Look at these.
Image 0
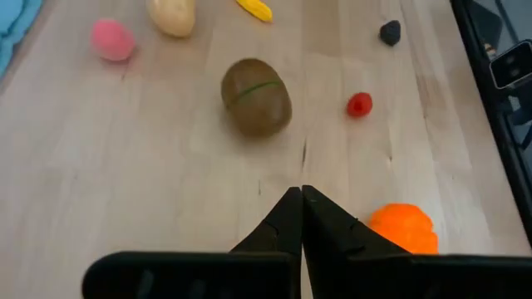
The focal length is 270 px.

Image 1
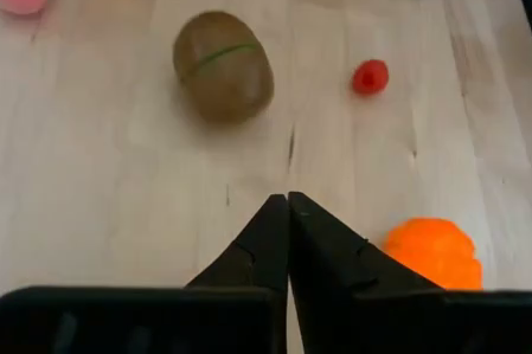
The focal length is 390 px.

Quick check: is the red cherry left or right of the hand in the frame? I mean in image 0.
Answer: right
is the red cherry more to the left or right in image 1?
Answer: right
